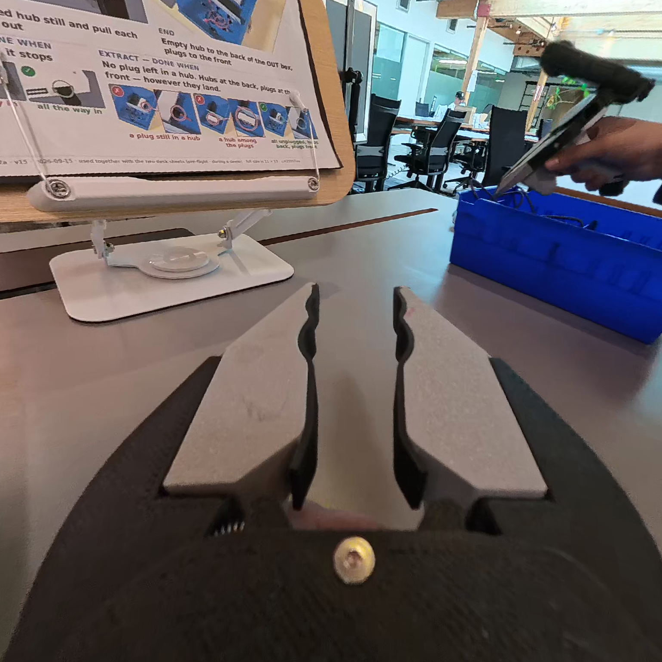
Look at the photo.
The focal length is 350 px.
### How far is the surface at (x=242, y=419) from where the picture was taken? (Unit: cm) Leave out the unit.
7.8

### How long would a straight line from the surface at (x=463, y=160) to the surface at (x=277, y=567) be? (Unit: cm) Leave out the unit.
536.1

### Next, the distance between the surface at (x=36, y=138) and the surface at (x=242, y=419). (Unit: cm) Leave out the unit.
26.7

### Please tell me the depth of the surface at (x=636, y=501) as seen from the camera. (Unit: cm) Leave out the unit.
20.7

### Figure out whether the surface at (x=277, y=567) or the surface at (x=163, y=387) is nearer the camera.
surface at (x=277, y=567)

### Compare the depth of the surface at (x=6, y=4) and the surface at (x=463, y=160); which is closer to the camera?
surface at (x=6, y=4)

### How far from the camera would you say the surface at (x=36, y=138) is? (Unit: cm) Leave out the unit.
23.1

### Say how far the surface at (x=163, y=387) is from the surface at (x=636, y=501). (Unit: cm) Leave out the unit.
32.4

